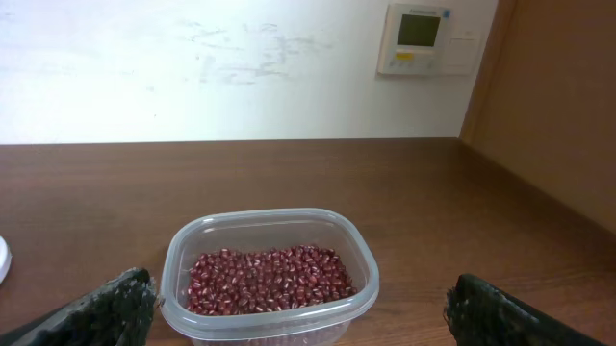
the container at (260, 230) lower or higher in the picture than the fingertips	Higher.
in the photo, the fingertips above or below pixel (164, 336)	Above.
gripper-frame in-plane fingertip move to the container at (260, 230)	0.043 meters left, then 0.101 meters down.
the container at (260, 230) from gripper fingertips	0.204 meters.
